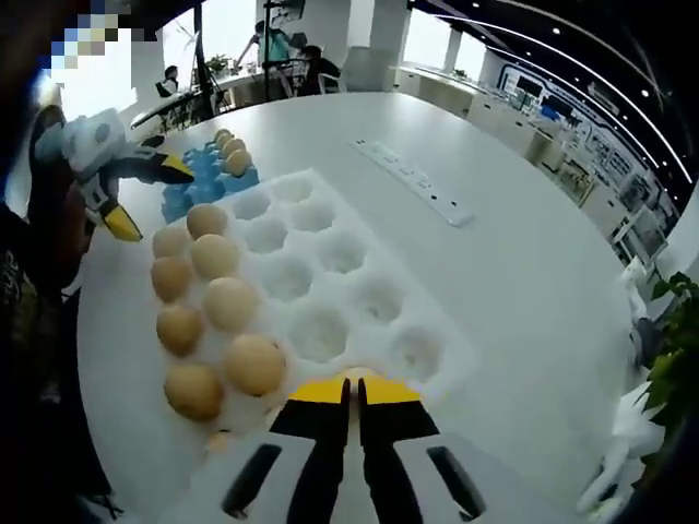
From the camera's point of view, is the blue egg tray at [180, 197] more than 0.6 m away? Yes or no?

no

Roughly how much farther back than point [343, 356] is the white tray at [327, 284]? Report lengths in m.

~0.033 m

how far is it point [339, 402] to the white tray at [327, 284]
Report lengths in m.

~0.110 m

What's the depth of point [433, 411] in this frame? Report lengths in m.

~0.157 m

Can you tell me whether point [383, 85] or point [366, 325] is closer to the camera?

point [366, 325]

